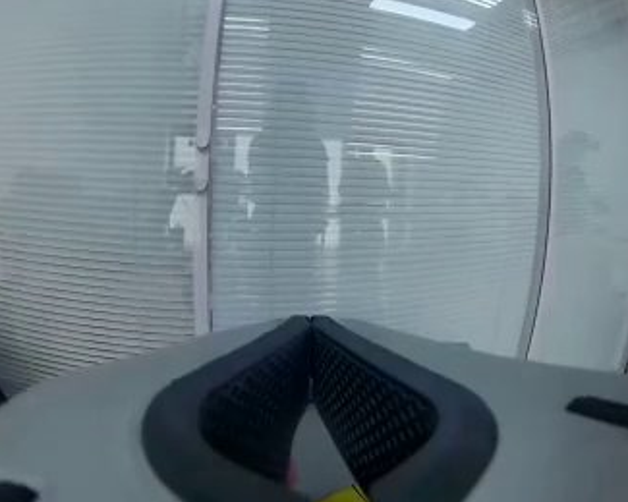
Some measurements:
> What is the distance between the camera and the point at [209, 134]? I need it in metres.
0.598
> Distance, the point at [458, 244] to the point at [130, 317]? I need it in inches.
35.8
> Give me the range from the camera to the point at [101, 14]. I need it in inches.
18.2
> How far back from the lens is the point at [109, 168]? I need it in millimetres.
577
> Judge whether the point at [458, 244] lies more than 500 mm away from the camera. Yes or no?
Yes
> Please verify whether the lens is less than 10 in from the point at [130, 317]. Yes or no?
No
